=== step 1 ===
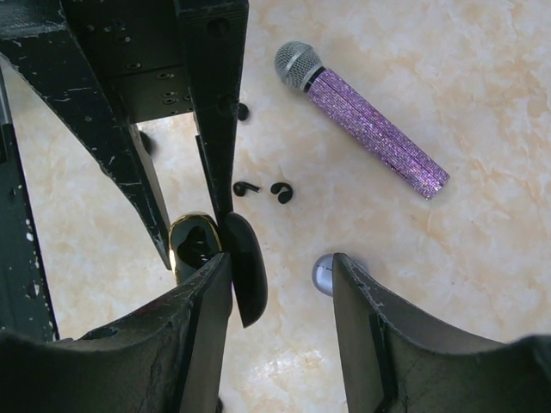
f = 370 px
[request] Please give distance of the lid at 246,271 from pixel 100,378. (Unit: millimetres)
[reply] 111 millimeters
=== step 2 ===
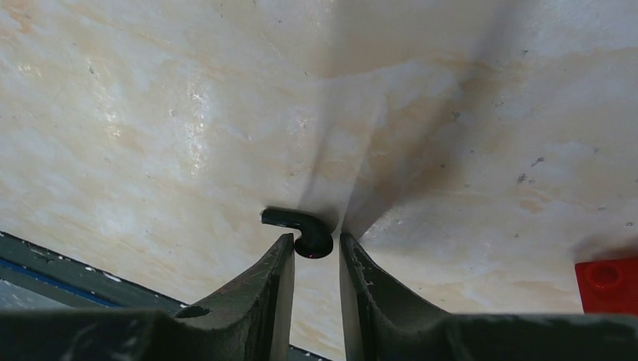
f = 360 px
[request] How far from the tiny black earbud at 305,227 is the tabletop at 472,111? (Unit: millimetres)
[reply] 76 millimeters
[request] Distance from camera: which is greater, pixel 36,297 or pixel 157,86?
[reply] pixel 36,297
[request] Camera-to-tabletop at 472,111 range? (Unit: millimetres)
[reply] 92 millimeters
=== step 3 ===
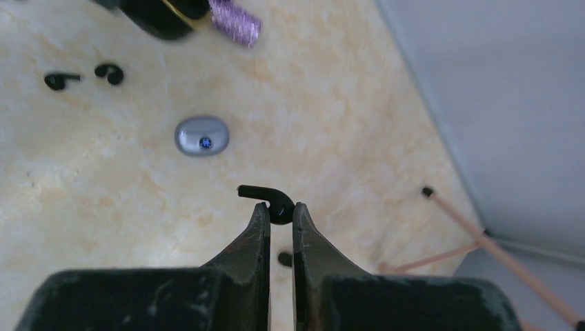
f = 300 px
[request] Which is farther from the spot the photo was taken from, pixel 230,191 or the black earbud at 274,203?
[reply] pixel 230,191
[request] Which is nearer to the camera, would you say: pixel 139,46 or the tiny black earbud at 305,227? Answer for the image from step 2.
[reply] pixel 139,46
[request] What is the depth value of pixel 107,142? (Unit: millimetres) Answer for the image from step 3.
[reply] 325 millimeters
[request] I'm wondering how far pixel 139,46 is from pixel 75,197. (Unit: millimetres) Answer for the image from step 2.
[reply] 126 millimeters
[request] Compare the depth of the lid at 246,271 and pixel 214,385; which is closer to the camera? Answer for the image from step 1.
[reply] pixel 214,385
